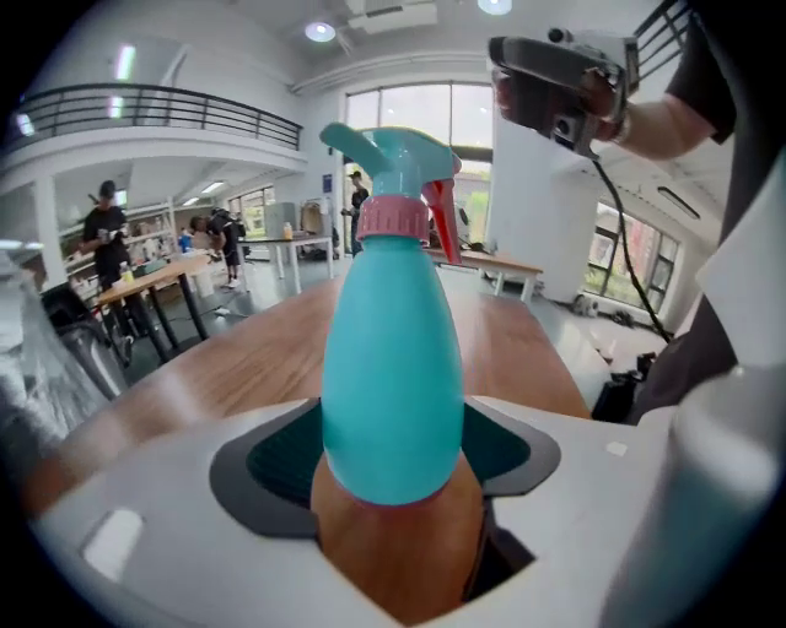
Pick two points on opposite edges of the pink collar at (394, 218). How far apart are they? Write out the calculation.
Physical size ≈ 3.6 cm
Edge pixels: (359, 217), (427, 220)
Apparent size = √((427 - 359)² + (220 - 217)²) = 68 px
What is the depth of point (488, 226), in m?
3.128
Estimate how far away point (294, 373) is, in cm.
20.9
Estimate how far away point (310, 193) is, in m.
4.005
